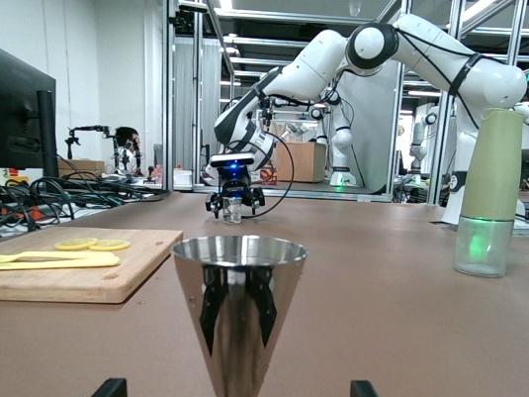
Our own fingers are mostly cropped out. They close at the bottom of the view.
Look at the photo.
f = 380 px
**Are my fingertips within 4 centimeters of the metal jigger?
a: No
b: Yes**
a

